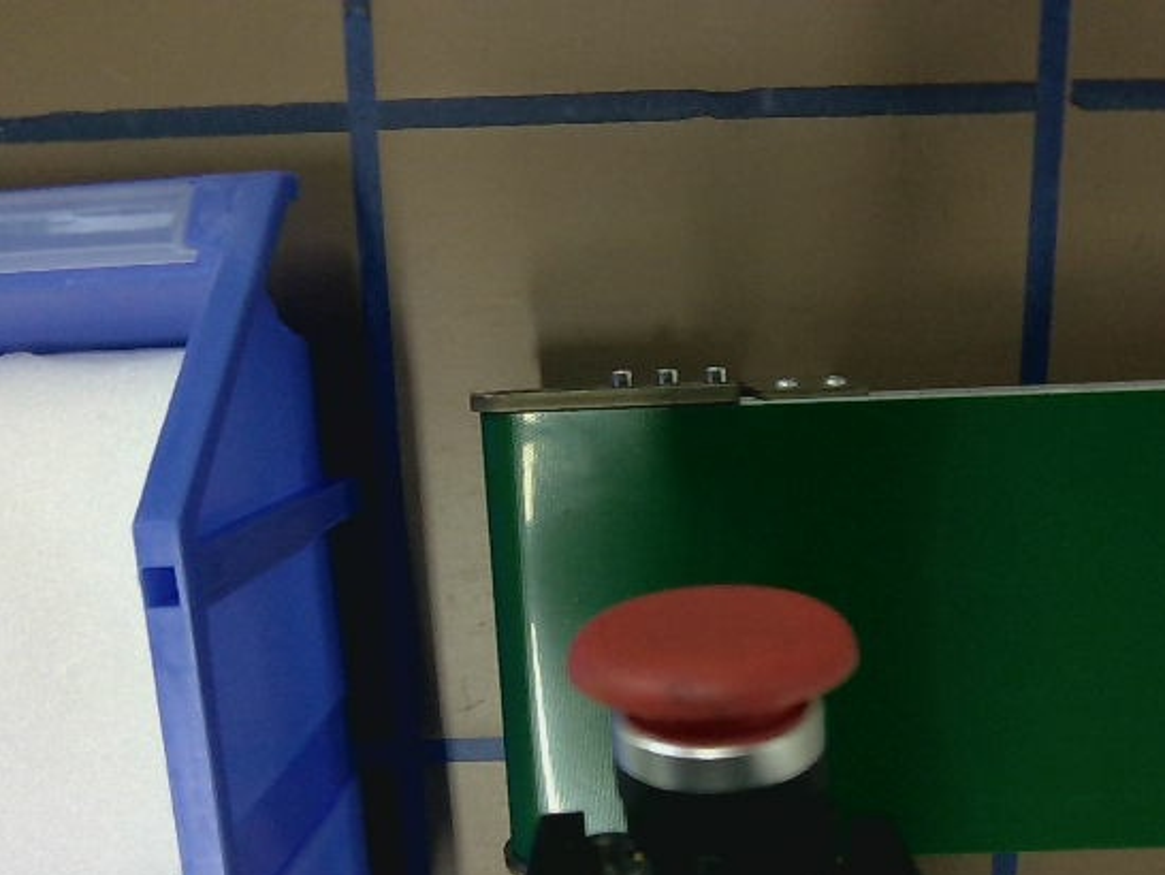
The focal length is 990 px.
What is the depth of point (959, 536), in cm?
30.4
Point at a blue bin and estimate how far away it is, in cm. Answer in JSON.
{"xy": [165, 267], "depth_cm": 29.3}
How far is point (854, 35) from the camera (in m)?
0.34
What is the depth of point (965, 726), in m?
0.32
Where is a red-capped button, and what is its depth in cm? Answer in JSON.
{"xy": [700, 662], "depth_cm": 14.5}
